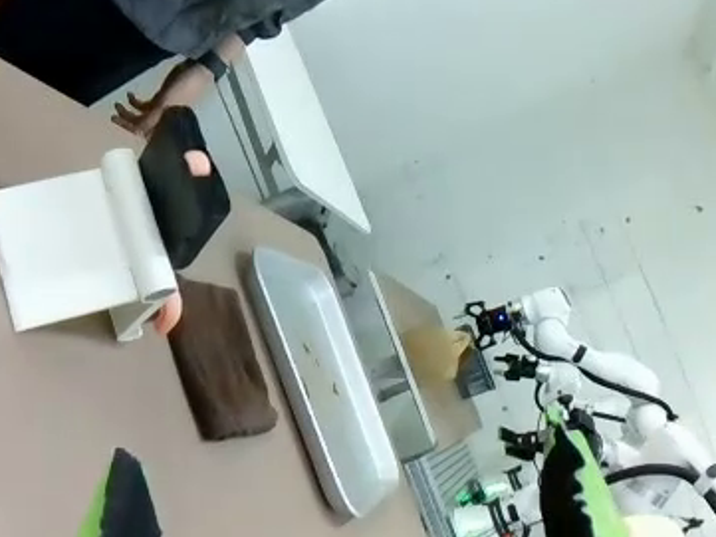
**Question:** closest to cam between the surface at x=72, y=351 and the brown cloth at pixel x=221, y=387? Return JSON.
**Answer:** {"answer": "surface at x=72, y=351"}

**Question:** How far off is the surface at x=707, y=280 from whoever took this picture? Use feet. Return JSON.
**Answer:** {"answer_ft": 12.9}

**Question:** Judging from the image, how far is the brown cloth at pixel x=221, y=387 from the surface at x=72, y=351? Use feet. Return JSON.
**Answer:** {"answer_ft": 0.7}

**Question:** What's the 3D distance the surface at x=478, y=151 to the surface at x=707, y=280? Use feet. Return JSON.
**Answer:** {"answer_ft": 5.4}

